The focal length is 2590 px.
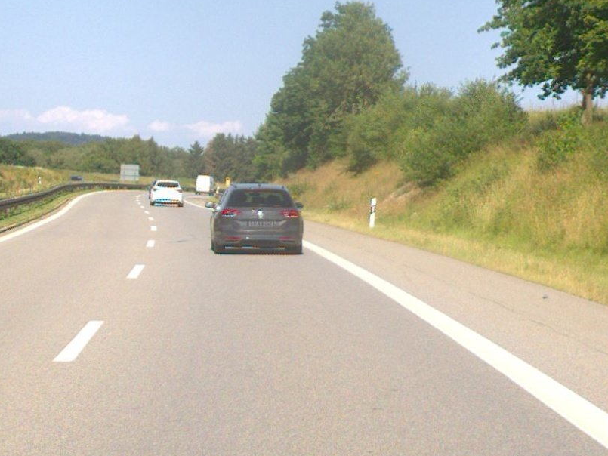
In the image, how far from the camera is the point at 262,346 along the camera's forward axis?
74.9 ft

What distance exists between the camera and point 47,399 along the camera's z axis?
17.3m

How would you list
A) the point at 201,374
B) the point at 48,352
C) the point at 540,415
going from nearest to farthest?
the point at 540,415
the point at 201,374
the point at 48,352

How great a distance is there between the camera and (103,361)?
20712 millimetres

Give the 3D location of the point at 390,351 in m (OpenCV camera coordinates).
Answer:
(0.74, 1.04, 22.05)

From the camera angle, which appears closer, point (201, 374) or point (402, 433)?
point (402, 433)

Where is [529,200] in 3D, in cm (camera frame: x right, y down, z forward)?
(672, -81, 7736)

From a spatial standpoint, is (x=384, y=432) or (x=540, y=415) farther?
(x=540, y=415)

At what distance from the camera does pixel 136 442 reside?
14.7 meters

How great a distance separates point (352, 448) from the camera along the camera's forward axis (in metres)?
14.4

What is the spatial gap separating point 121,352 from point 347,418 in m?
5.94

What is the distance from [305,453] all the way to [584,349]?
8572mm

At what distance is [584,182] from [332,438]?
5527cm

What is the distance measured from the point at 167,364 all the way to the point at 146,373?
0.90m

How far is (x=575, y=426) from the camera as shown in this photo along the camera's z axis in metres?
15.6

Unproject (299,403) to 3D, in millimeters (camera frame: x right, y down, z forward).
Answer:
(-32, 1157, 17180)

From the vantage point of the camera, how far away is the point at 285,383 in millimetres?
18841

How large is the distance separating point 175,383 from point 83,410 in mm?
2246

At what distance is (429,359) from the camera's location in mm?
21044

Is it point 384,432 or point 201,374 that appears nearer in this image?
point 384,432

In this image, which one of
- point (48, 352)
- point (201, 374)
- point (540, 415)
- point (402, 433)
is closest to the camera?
point (402, 433)

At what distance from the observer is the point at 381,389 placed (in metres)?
18.3

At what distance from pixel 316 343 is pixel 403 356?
1693 mm
